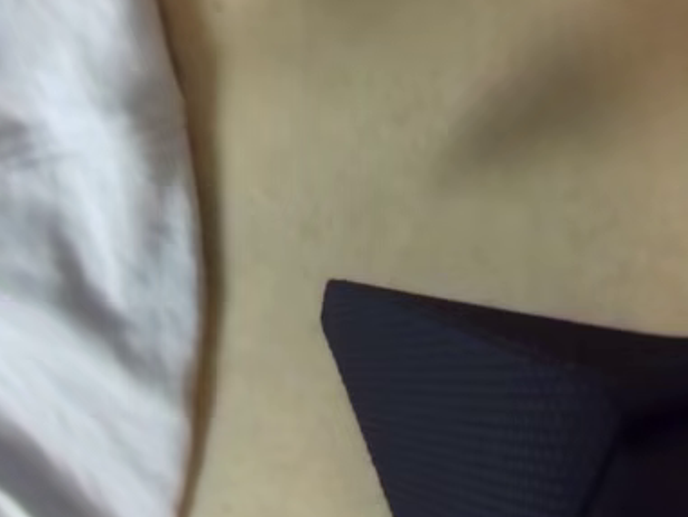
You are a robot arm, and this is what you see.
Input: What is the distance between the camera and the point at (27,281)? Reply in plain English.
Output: Maybe 157 mm.
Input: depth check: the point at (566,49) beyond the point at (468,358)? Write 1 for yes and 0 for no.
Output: 1
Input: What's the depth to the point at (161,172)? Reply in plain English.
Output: Somewhere near 144 mm.
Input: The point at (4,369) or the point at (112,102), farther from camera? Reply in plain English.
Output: The point at (4,369) sits farther back.
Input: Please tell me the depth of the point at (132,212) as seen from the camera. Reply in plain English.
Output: The point at (132,212) sits about 148 mm away.
